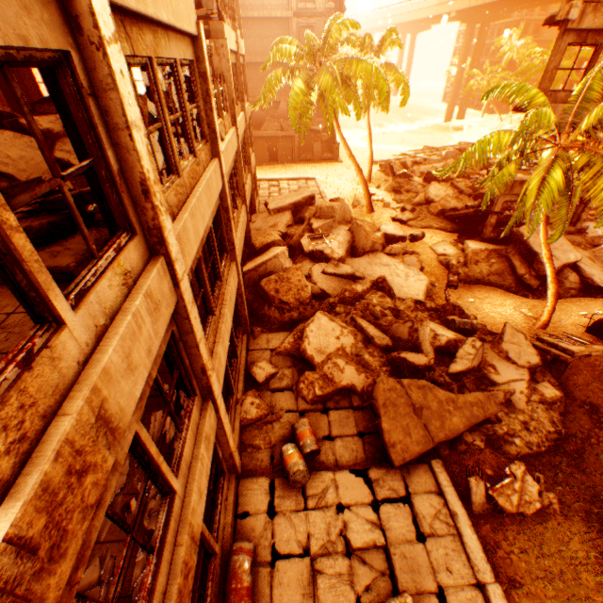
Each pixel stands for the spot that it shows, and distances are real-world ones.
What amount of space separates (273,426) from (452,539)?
16.3 feet

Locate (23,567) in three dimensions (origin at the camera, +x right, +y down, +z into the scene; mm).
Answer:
(-1457, 1393, 1578)

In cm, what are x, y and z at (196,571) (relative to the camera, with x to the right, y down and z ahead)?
(-209, 537, 600)

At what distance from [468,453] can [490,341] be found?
482 cm

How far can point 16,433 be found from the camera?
172 cm

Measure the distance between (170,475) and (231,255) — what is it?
6650mm

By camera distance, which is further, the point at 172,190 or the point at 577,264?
the point at 577,264

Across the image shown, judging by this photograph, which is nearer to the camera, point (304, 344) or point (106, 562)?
point (106, 562)

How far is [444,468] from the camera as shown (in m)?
7.83

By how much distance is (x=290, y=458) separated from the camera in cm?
751

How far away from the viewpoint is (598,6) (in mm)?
10664

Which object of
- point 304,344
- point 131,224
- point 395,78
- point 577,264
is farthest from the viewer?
point 395,78

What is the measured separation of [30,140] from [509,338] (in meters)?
14.5

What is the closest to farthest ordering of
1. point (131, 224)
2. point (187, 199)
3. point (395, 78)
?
point (131, 224), point (187, 199), point (395, 78)

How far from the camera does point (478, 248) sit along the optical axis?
15500mm

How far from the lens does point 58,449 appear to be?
1.87m

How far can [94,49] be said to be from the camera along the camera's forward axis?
2.52 m

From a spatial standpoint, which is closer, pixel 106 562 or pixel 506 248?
pixel 106 562

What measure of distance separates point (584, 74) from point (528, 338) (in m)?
10.8

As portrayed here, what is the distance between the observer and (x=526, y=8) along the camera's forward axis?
2044 inches

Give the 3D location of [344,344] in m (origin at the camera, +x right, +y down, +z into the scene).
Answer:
(1.47, 1.47, 10.33)

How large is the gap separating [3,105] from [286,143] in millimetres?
22909

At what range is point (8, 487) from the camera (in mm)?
1657
